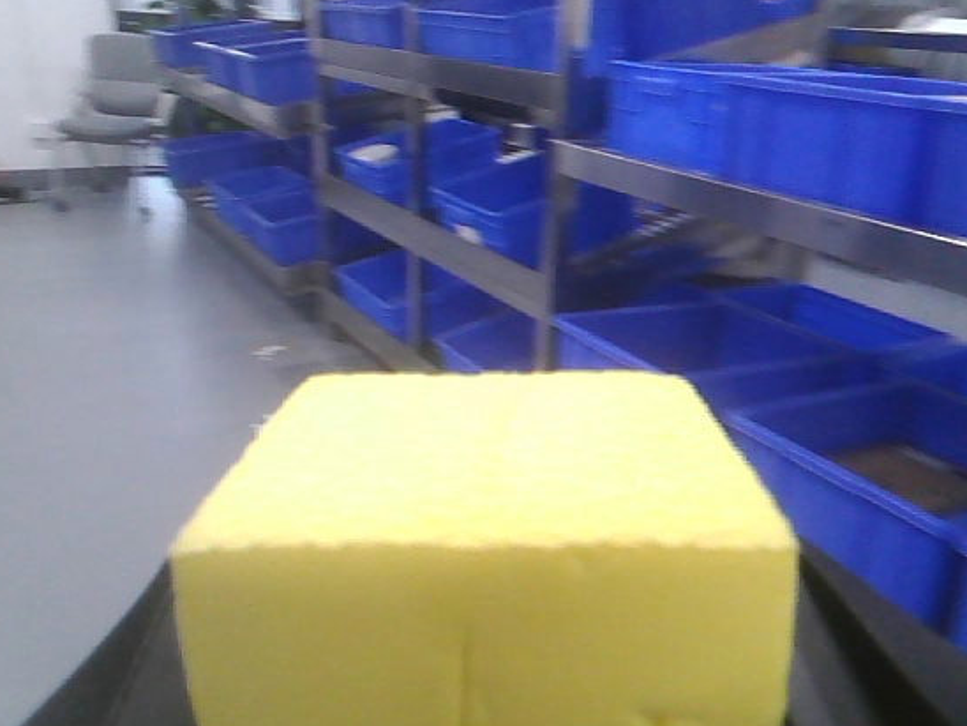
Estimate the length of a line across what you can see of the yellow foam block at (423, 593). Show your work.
True span ≈ 5.5 cm
Edge pixels: (173, 593), (796, 593)
Span in the image = 796 - 173 = 623 px
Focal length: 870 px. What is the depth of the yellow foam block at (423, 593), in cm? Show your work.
Distance = focal length · true span / span in the image = 870 · 5.5 / 623 = 7.7 cm
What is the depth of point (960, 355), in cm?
161.6
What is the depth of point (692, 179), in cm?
134.6
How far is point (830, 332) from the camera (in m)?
1.858
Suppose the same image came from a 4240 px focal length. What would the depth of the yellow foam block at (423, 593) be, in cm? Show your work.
Distance = focal length · true span / span in the image = 4240 · 5.5 / 623 = 37.4 cm
